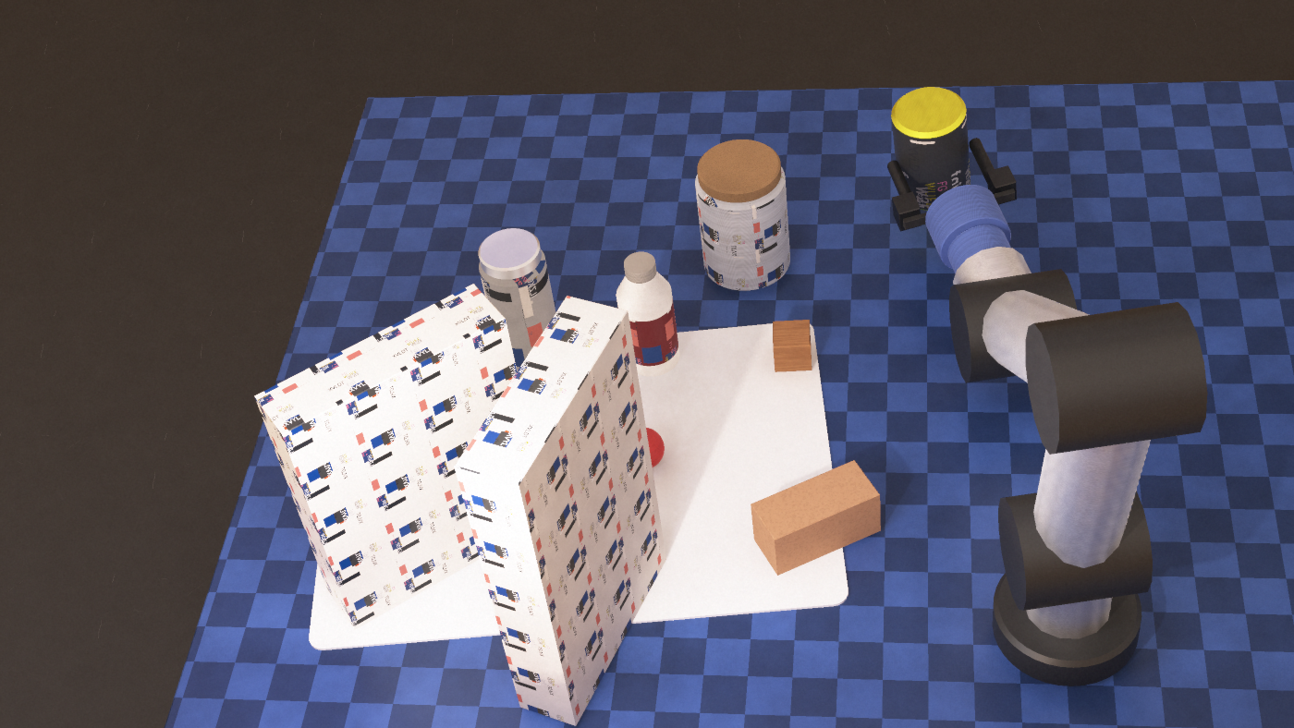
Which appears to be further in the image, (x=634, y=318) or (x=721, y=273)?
(x=721, y=273)

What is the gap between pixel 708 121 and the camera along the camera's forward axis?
208.9 centimetres

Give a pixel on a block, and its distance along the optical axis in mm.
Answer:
(791, 345), 1780 mm

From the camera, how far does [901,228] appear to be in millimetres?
1828

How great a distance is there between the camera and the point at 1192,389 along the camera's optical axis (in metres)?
1.236

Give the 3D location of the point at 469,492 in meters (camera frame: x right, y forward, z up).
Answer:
(-0.131, 1.359, -0.095)

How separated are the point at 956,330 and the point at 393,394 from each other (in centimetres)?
55.0

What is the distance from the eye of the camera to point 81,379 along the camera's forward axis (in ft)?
10.522

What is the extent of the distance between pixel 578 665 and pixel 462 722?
12.4 cm

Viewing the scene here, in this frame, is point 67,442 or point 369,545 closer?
point 369,545

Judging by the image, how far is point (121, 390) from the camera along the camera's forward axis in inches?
125.12

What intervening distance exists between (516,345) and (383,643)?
328 mm

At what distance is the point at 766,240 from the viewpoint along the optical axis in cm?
184.3

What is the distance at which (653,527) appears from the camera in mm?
1611

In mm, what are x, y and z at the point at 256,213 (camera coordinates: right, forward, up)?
(-731, 3466, 281)

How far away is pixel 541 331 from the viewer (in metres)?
1.787

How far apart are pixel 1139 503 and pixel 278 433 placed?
26.82 inches

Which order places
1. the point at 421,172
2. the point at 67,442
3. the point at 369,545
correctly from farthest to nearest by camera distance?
the point at 67,442 → the point at 421,172 → the point at 369,545
